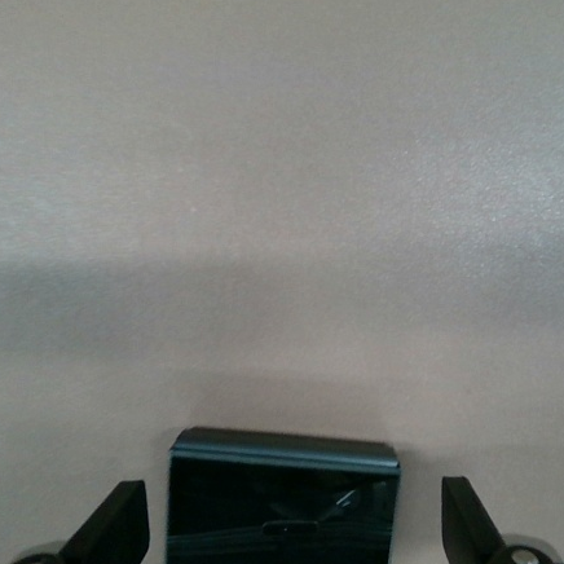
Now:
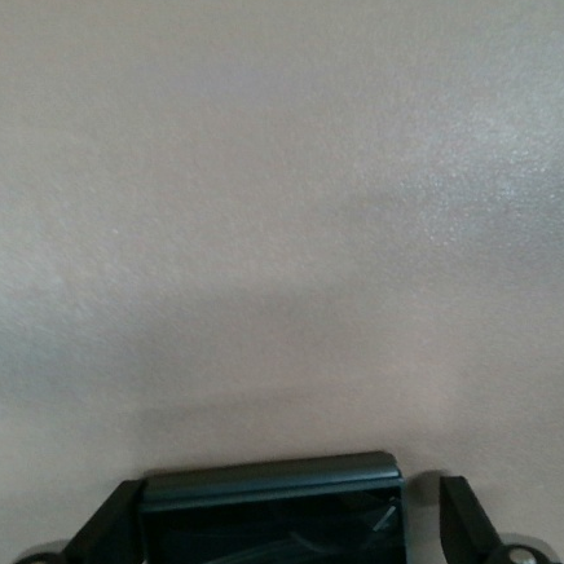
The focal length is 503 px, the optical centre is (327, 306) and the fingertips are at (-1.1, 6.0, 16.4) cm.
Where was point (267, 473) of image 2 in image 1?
[283, 443]
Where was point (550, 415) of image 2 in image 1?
[534, 440]
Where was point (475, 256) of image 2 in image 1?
[497, 292]
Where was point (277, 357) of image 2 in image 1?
[310, 345]
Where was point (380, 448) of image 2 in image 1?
[383, 440]
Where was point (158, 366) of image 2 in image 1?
[205, 333]
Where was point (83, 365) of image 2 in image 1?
[139, 319]
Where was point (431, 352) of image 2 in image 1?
[443, 367]
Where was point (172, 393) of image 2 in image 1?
[213, 359]
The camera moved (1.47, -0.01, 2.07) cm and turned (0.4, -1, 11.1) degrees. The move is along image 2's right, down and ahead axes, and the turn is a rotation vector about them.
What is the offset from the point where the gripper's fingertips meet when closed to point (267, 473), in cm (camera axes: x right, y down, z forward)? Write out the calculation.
In image 1: (283, 443)
Lens distortion: small
Corrected for the turn = (283, 443) rotated by (-0.4, 1, -11.1) degrees = (319, 452)
Parallax in x = 319 - 267 = 52 px
Pixels from centre = 319 - 327 = -8 px
Depth = (focal length * move right - pixels from centre * move ahead) / parallax = (503 * 1.47 - (-8) * 2.07) / 52 = (739.41 - (-16.56)) / 52 = 755.97 / 52 = 14.5 cm
Right of the camera = (x - centre x) * depth / focal length = (267 - 327) * 14.5 / 503 = -1.7 cm
Down from the camera = (y - centre y) * depth / focal length = (473 - 306) * 14.5 / 503 = 4.8 cm
From the fingertips = (right, down, depth) - fingertips = (-1.7, 4.8, 14.5) - (-1.1, 6.0, 16.4) = (-0.6, -1.2, -1.9) cm
Would the fingertips close on that exact spot? maybe
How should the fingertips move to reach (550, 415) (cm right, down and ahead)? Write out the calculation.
In image 1: (534, 440)
Lens distortion: small
Corrected for the turn = (534, 440) rotated by (-0.4, 1, -11.1) degrees = (567, 401)
Parallax in x = 567 - 550 = 17 px
Pixels from centre = 567 - 327 = 240 px
Depth = (focal length * move right - pixels from centre * move ahead) / parallax = (503 * 1.47 - 240 * 2.07) / 17 = (739.41 - 496.8) / 17 = 242.61 / 17 = 14.3 cm
Right of the camera = (x - centre x) * depth / focal length = (550 - 327) * 14.3 / 503 = 6.3 cm
Down from the camera = (y - centre y) * depth / focal length = (415 - 306) * 14.3 / 503 = 3.1 cm
From the fingertips = (right, down, depth) - fingertips = (6.3, 3.1, 14.3) - (-1.1, 6.0, 16.4) = (7.4, -2.9, -2.1) cm
Would the fingertips close on that exact spot? no
